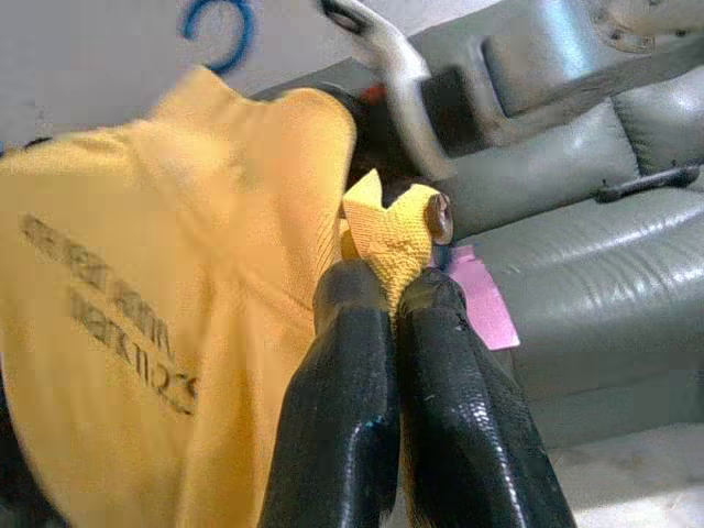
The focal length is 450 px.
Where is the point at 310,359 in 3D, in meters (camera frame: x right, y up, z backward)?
(-0.007, -0.014, -0.067)

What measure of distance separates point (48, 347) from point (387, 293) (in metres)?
0.361

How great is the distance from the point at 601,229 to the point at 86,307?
940 millimetres

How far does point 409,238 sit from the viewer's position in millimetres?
94

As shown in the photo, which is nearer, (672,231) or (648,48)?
(648,48)

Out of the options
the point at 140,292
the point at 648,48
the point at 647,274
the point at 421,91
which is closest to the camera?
the point at 648,48

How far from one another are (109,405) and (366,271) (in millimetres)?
315

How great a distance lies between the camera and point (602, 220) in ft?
3.113

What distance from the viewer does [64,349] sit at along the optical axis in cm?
34.1

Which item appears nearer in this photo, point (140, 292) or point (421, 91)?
point (421, 91)

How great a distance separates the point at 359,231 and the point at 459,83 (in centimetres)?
17.4

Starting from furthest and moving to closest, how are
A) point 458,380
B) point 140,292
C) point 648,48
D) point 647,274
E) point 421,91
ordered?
point 647,274, point 140,292, point 421,91, point 648,48, point 458,380

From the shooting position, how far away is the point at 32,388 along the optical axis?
35.4 cm

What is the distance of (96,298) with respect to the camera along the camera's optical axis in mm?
324

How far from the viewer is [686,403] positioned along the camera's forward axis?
863 mm

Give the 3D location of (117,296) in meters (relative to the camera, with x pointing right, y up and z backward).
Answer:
(-0.169, -0.022, -0.314)

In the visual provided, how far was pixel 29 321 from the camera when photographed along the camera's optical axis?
0.350 metres

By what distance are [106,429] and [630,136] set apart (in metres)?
1.173

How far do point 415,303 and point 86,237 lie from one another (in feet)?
1.064

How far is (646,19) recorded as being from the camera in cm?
19.1

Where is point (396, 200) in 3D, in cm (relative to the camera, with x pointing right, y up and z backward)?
(1.0, 1.5, -10.1)

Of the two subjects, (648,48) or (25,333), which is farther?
(25,333)

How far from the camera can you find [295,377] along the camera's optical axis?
67 mm
